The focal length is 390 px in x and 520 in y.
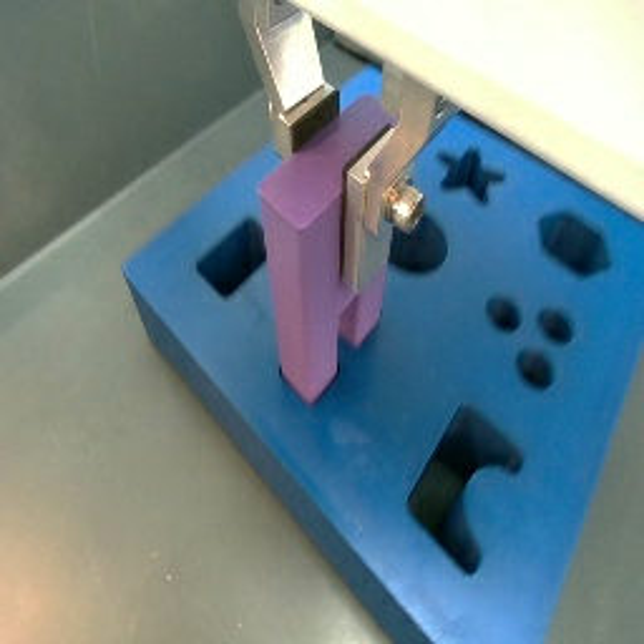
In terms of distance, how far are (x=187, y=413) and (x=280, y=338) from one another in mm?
91

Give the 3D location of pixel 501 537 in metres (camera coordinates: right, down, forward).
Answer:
(0.074, 0.064, 0.153)

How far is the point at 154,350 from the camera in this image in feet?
0.81

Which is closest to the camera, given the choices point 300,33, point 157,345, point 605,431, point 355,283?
point 300,33

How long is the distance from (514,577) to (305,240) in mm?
123

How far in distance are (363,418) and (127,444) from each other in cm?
13.6

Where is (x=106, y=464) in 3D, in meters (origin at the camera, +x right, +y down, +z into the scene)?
(-0.114, 0.059, 0.213)

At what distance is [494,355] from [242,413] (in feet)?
0.40

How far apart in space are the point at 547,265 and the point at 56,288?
0.31m

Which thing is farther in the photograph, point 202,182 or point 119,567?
point 202,182

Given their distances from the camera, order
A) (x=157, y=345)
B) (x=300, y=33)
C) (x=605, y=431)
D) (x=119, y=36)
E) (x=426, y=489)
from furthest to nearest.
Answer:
1. (x=119, y=36)
2. (x=157, y=345)
3. (x=426, y=489)
4. (x=605, y=431)
5. (x=300, y=33)

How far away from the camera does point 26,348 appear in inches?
9.70

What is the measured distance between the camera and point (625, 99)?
0.06 m

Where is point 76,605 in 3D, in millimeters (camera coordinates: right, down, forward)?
(-112, 100, 182)

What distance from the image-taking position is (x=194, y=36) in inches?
12.73

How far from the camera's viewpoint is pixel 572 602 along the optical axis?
187mm

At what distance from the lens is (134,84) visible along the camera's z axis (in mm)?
301

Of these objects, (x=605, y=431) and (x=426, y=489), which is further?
(x=426, y=489)

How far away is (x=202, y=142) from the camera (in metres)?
0.35

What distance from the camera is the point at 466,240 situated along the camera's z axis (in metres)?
0.23

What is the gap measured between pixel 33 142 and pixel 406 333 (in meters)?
0.27

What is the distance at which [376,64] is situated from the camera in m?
0.41

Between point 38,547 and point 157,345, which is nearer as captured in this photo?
point 38,547
